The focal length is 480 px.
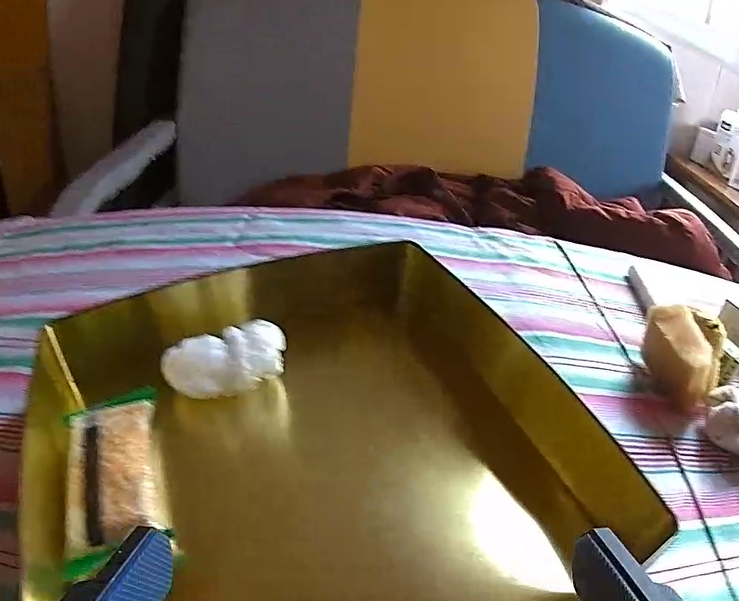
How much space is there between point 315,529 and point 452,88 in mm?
935

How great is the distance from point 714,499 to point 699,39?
1.502 m

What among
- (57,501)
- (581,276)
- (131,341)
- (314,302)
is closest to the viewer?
(57,501)

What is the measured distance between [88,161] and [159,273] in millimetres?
1164

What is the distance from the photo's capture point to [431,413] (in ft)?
0.955

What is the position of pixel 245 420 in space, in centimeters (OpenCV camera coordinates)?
(-7.5, 7.0, 27.4)

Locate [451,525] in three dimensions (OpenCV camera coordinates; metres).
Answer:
(0.043, 0.115, 0.226)

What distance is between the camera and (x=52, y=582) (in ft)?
0.496

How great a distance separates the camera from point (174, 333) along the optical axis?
12.51 inches

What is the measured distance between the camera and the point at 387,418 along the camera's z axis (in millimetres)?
286

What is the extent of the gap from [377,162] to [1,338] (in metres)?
0.814

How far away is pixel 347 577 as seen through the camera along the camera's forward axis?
198 mm

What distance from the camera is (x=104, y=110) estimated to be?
1.188m

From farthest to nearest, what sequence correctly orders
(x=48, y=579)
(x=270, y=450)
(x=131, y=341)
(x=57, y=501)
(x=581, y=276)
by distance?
(x=581, y=276) > (x=131, y=341) > (x=270, y=450) > (x=57, y=501) > (x=48, y=579)

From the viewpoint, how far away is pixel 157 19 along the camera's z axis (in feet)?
2.982

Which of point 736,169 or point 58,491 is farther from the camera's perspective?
point 736,169

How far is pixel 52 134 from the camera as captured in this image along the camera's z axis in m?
1.144

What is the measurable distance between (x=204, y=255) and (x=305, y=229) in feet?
0.354

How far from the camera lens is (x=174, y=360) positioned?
10.62 inches

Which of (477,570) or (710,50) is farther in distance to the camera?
(710,50)

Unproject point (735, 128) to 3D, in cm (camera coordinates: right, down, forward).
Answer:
(105.3, -56.8, 104.5)

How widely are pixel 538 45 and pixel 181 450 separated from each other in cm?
104.1

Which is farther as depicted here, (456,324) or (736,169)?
(736,169)
